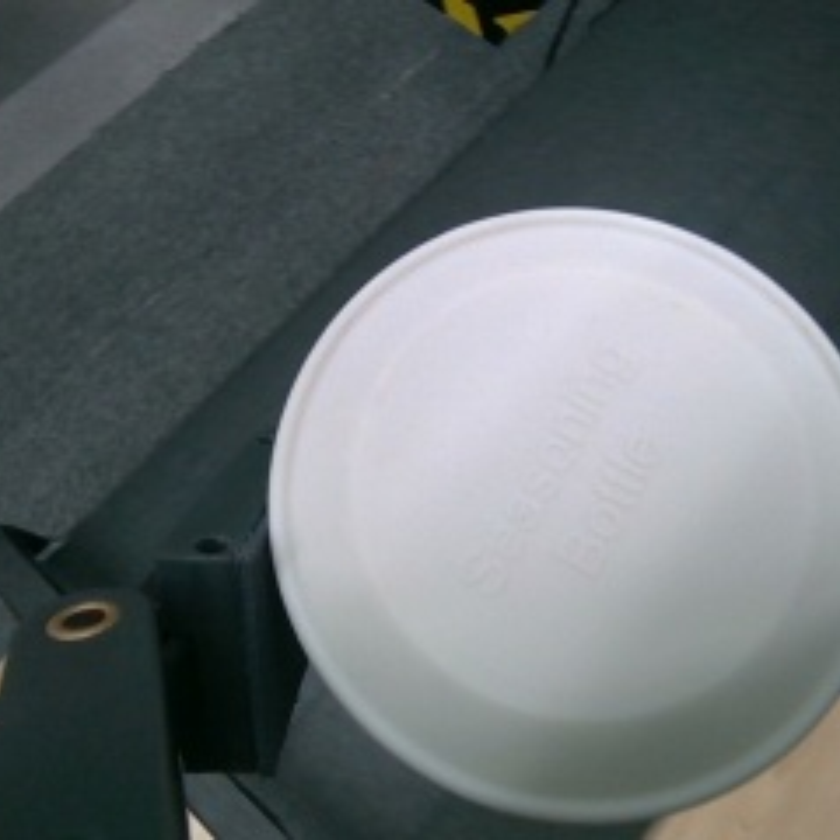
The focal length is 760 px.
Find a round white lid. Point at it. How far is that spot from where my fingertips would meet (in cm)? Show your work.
Where the fingertips would meet: pixel (530, 470), depth ≈ 11.4 cm
Round white lid: pixel (582, 516), depth ≈ 8.3 cm
Ahead = object depth − fingertip depth = 8.3 − 11.4 = -3.1 cm
Right of the fingertips ≈ 0.3 cm
Down from the fingertips ≈ 0.3 cm
Total distance = √(ahead² + right² + down²) = √((-3.1)² + 0.3² + 0.3²) = 3.1 cm
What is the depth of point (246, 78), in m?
1.60
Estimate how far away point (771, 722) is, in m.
0.08
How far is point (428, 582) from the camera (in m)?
0.08
